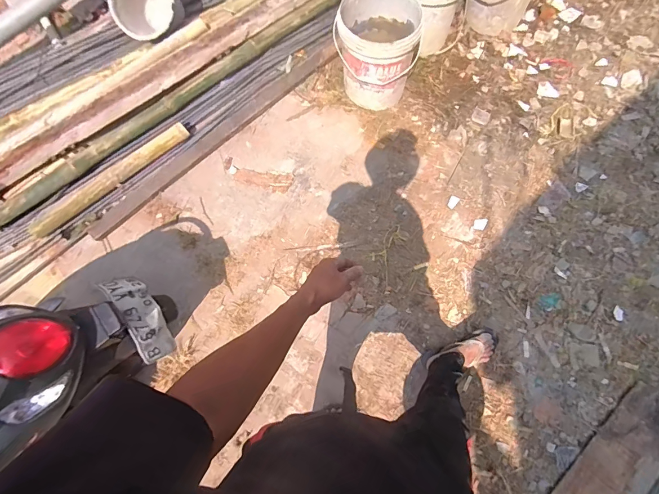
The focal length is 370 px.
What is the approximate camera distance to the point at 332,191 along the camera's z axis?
1488 mm

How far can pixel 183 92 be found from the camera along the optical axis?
5.087ft

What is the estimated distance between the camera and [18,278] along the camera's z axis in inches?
59.12

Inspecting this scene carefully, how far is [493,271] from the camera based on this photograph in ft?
4.453

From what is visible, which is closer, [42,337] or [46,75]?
[42,337]

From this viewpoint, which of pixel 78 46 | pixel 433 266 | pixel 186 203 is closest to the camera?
pixel 433 266

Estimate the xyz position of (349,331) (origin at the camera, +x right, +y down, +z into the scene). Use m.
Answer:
(0.076, 0.304, 1.349)

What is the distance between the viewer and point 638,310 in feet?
4.163

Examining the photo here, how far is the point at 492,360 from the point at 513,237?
0.466m

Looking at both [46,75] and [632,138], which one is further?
[46,75]

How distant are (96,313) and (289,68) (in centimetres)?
122.0

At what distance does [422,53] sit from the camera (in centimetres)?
157.3

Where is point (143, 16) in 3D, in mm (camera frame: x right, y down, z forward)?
(-763, -958, 1598)

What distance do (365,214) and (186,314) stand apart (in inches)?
29.98

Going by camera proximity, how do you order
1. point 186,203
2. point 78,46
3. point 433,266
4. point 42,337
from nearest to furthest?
point 42,337
point 433,266
point 186,203
point 78,46

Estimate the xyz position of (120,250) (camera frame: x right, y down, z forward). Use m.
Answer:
(-0.795, 0.010, 1.504)

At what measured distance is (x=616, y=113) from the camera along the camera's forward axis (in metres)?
1.471

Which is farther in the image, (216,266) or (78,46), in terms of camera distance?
(78,46)

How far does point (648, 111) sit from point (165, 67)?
2.004 m

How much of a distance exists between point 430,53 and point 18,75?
179.7cm

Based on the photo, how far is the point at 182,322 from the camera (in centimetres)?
140.3

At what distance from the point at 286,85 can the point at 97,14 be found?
0.950 m

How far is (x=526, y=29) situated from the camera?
63.31 inches
